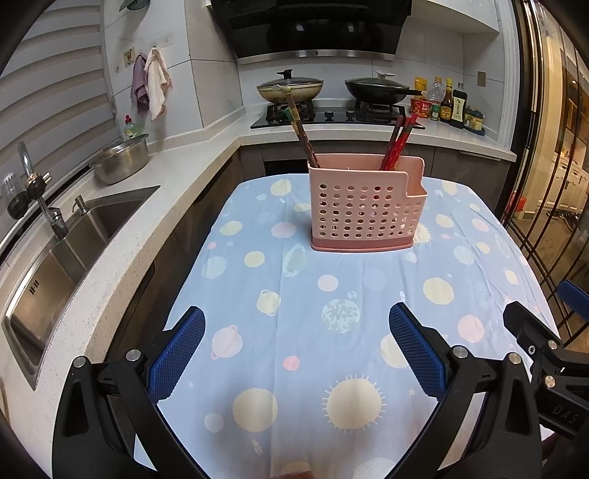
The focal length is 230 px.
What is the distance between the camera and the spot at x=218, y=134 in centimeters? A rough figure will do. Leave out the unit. 85
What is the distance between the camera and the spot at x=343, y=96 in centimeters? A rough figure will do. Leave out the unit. 113
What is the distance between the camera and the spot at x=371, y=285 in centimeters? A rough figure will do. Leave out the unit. 31
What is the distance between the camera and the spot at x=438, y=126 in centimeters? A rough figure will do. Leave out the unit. 87
